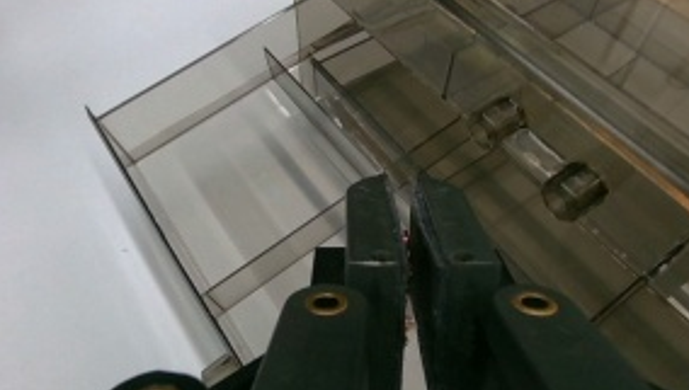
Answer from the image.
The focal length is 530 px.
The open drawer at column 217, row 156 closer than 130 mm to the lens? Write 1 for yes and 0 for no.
0

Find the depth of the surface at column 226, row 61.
Its depth is about 192 mm.

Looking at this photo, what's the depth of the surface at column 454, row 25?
Roughly 131 mm.

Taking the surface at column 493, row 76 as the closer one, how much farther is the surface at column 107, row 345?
61 mm, approximately.

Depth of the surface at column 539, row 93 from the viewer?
Roughly 119 mm.

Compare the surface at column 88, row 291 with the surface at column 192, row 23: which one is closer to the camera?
It looks like the surface at column 88, row 291 is nearer.

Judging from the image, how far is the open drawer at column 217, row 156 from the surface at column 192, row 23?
Approximately 95 mm.

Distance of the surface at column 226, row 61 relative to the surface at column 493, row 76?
About 104 mm, straight-line.

